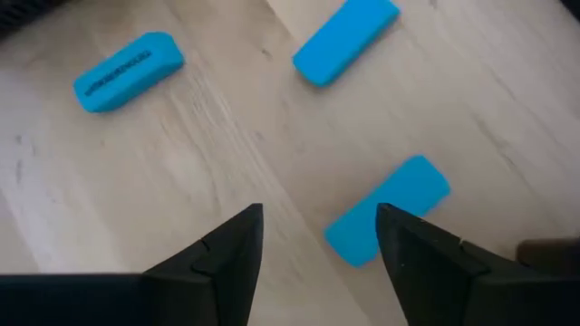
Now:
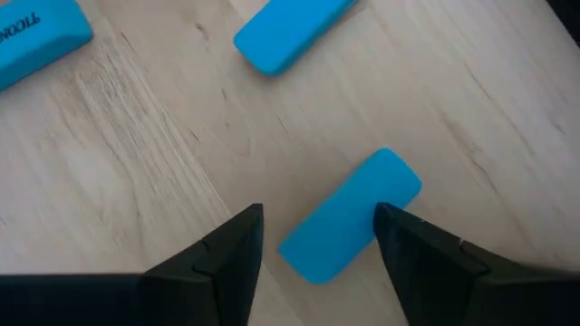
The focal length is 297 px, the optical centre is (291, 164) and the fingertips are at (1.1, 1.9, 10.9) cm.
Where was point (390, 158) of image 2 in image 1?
[421, 164]
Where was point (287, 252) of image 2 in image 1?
[332, 239]
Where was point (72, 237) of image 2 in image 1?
[168, 216]
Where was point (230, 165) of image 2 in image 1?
[289, 160]
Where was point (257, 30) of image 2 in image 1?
[310, 53]
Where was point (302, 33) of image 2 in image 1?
[345, 55]
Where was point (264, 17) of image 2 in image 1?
[315, 43]
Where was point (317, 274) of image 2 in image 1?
[357, 258]
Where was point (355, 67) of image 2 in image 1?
[391, 79]
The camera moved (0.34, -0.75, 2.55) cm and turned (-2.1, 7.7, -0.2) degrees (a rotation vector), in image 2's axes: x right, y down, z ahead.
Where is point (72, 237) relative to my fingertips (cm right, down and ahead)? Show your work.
In image 1: (168, 216)
Lens distortion: small
With the camera's turn undone = (168, 216) rotated by (2.1, -7.7, 0.2) degrees = (119, 207)
Shift in x = 119 - 72 = 47 px
Pixels from centre = 119 - 291 = -172 px
Depth = (focal length * move right - pixels from centre * move ahead) / shift = (297 * 0.34 - (-172) * 2.55) / 47 = (100.98 - (-438.6)) / 47 = 539.58 / 47 = 11.5 cm
Right of the camera = (x - centre x) * depth / focal length = (72 - 291) * 11.5 / 297 = -8.5 cm
Down from the camera = (y - centre y) * depth / focal length = (237 - 164) * 11.5 / 297 = 2.8 cm
From the fingertips = (right, down, depth) - fingertips = (-8.5, 2.8, 11.5) - (1.1, 1.9, 10.9) = (-9.6, 0.9, 0.6) cm
Between the fingers? no
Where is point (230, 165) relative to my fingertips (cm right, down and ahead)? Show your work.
In image 1: (289, 160)
Lens distortion: small
With the camera's turn undone = (289, 160) rotated by (2.1, -7.7, 0.2) degrees = (249, 149)
Shift in x = 249 - 230 = 19 px
Pixels from centre = 249 - 291 = -42 px
Depth = (focal length * move right - pixels from centre * move ahead) / shift = (297 * 0.34 - (-42) * 2.55) / 19 = (100.98 - (-107.1)) / 19 = 208.08 / 19 = 11.0 cm
Right of the camera = (x - centre x) * depth / focal length = (230 - 291) * 11.0 / 297 = -2.3 cm
Down from the camera = (y - centre y) * depth / focal length = (165 - 164) * 11.0 / 297 = 0.0 cm
From the fingertips = (right, down, depth) - fingertips = (-2.3, 0.0, 11.0) - (1.1, 1.9, 10.9) = (-3.4, -1.9, 0.1) cm
Between the fingers? maybe
